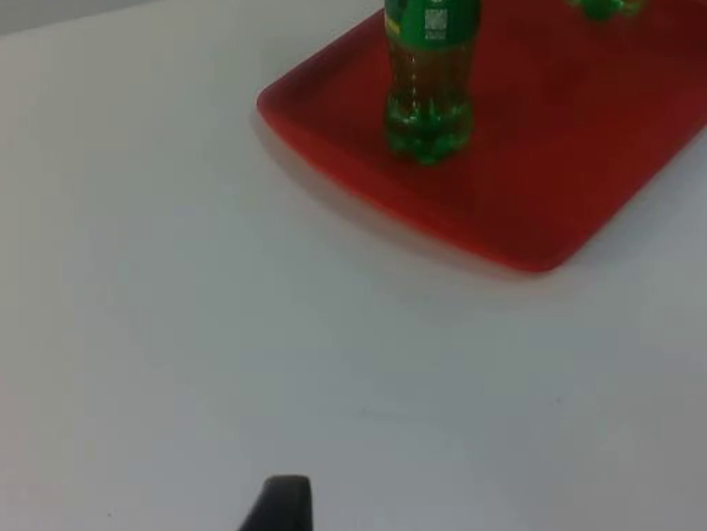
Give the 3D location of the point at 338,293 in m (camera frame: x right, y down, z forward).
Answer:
(-0.009, 0.017, 0.513)

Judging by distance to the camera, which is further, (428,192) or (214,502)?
(428,192)

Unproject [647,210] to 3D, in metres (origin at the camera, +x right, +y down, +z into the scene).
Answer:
(0.187, -0.035, 0.550)

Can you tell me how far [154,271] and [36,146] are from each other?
0.16m

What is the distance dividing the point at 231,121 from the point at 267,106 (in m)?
0.04

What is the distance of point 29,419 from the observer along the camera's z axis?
0.46 m

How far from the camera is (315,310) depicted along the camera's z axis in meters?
0.51

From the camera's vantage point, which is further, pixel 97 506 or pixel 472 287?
pixel 472 287

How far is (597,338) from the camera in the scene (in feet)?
1.59

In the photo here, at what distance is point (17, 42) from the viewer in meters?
0.70

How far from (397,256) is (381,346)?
0.07m

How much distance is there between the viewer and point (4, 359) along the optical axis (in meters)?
0.49

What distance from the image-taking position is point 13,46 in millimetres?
698

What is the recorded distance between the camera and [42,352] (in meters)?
0.49

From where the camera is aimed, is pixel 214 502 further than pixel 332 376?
No

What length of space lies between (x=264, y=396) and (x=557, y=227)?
214mm

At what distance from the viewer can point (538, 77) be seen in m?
0.64
